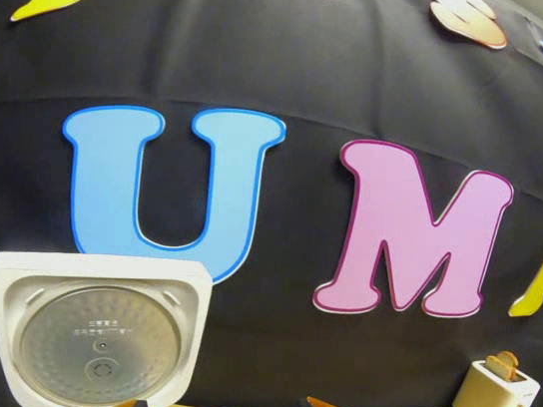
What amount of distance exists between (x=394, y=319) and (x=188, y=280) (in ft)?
1.273

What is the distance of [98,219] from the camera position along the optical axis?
1.420ft

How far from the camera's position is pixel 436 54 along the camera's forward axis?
0.480 metres

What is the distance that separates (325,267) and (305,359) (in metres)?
0.202

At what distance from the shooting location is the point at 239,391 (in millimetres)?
507

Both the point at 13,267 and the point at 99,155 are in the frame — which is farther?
the point at 99,155

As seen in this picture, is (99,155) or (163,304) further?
(99,155)

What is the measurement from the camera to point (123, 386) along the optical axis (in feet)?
0.990

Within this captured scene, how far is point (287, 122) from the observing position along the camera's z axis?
459 mm

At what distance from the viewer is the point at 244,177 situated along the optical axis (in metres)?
0.456

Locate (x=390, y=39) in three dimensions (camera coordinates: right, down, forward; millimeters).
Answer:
(219, -339, 472)

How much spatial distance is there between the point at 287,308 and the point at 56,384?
36.6 centimetres

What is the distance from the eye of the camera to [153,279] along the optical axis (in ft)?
1.004

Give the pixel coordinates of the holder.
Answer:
(494, 399)

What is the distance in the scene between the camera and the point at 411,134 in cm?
47.6

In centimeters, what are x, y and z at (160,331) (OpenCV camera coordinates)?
(-12.8, 16.7, 32.5)

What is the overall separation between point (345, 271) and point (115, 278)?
34.2cm

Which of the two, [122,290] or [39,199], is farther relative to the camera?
[39,199]
